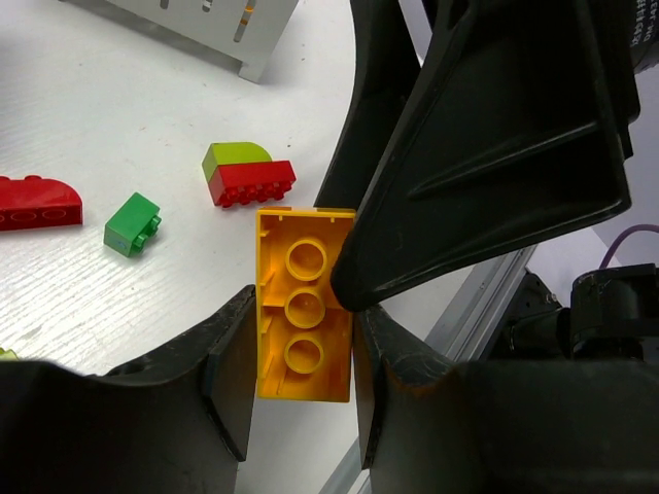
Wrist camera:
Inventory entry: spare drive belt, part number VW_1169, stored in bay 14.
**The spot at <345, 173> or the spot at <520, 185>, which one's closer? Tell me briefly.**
Should be the spot at <520, 185>.

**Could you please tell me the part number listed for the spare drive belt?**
The part number listed for the spare drive belt is VW_1169.

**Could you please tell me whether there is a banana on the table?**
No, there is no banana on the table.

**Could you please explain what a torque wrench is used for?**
A torque wrench is used to tighten nuts and bolts to a specific torque.

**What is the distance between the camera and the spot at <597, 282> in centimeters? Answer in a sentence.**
It's roughly 34cm from the lens.

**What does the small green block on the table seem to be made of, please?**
It seems to be made of plastic.

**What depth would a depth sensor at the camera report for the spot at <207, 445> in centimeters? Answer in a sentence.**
It's roughly 8cm from the lens.

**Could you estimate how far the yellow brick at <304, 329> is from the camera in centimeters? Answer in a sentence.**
It's roughly 13cm from the lens.

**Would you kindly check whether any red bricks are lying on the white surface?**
Yes, there are red bricks lying on the white surface.

